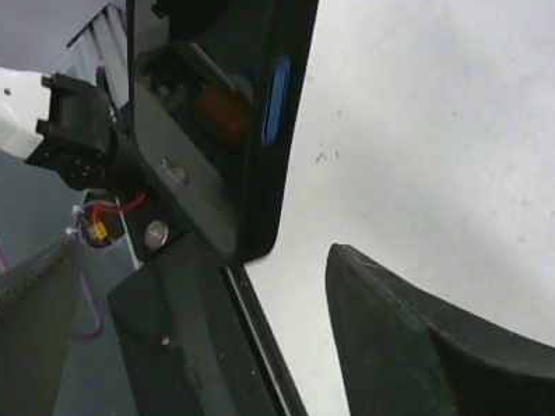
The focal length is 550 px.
[INFO] depth to the surface at column 365, row 295: 0.118 metres.
[INFO] distant one of the surface at column 235, row 314, the surface at column 378, row 345: The surface at column 235, row 314.
[INFO] measured depth of the surface at column 60, row 229: 0.640 metres.
[INFO] the surface at column 325, row 124 observed depth: 0.489 metres.
[INFO] estimated 3D distance, the surface at column 235, row 314 to the surface at column 519, row 314: 0.219 metres.
[INFO] nearer of the surface at column 519, row 314 and the surface at column 385, row 212: The surface at column 519, row 314.
